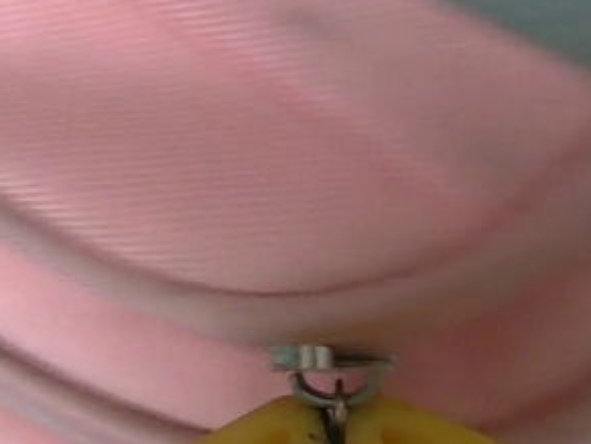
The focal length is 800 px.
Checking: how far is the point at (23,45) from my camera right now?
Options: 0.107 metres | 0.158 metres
0.107 metres
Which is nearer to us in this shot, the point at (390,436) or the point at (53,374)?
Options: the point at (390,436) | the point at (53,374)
the point at (390,436)
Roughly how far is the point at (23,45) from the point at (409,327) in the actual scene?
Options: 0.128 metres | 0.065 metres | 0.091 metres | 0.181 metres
0.065 metres
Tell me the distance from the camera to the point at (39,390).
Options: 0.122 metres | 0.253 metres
0.122 metres
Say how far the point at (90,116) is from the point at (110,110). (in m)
0.003 metres
